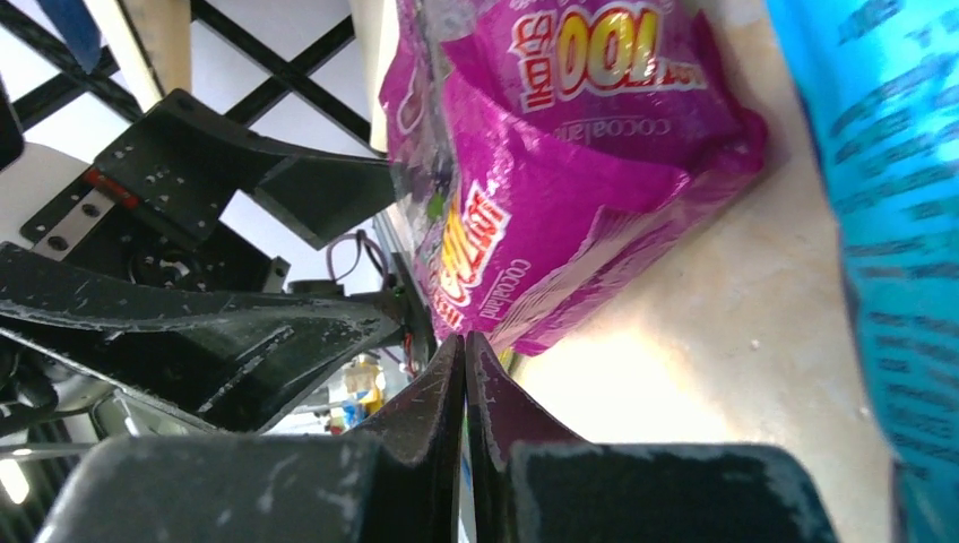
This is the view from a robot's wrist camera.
1. How far ahead, along the approach direction, is the magenta bag located at 577,141 from the gripper fingers (mm)?
7 mm
2. Give the lateral move that would center the gripper on the magenta bag located at 577,141. (in mm)
25 mm to the right
